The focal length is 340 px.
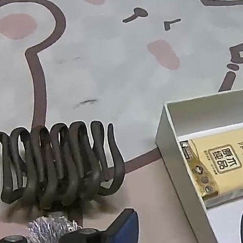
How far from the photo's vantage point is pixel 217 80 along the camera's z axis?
1.140ft

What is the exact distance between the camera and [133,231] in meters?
0.125

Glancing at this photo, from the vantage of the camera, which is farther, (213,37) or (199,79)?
(213,37)

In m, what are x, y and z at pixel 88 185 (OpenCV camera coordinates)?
(-0.023, 0.042, 0.225)

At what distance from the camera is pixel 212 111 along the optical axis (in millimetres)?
287

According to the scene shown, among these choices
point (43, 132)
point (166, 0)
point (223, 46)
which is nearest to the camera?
point (43, 132)

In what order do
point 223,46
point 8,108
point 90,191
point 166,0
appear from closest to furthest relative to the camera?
point 90,191
point 8,108
point 223,46
point 166,0

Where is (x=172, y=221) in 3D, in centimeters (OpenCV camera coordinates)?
(3.8, 7.9, 25.4)

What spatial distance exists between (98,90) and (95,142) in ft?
0.303

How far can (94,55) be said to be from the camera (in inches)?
13.67

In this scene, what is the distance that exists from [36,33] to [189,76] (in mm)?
174

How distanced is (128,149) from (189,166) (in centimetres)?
5.9

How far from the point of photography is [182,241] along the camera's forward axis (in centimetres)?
24.5

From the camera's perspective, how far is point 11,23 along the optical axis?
1.169ft

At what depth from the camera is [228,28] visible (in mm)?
404

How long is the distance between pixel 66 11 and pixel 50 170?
0.732ft

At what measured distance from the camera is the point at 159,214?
25.8 centimetres

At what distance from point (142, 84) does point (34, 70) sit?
11.0 cm

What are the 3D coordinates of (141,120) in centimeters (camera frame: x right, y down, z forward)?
(1.8, 0.0, 30.8)

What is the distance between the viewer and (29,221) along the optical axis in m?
0.241

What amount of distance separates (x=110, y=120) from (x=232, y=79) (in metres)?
0.145

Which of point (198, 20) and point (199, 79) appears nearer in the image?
point (199, 79)
